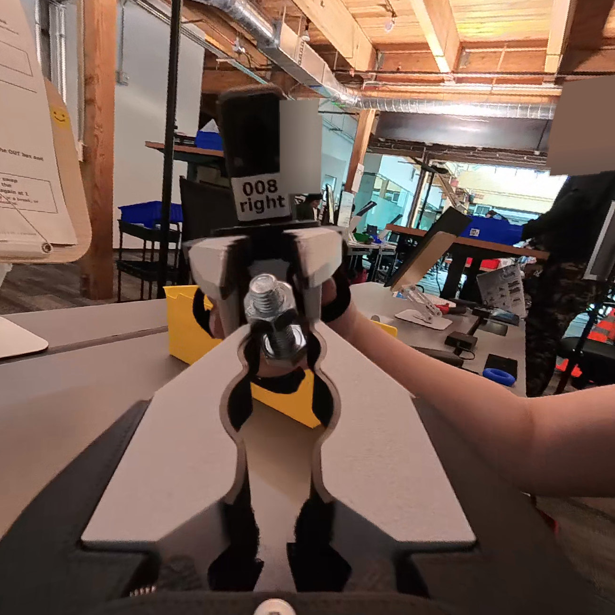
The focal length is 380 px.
The camera sees point (600, 588) at a depth of 46.6 inches.
Relative to the camera, point (0, 222) is deeper than point (22, 431) by 3.9 inches.
The actual distance between point (0, 222) and point (33, 129) is close to 5.1 inches.
In the comparison between point (33, 129) and point (204, 248), the closer to the camera is point (204, 248).
Measured point to point, point (59, 265) and point (204, 248) are 181.7 inches apart.
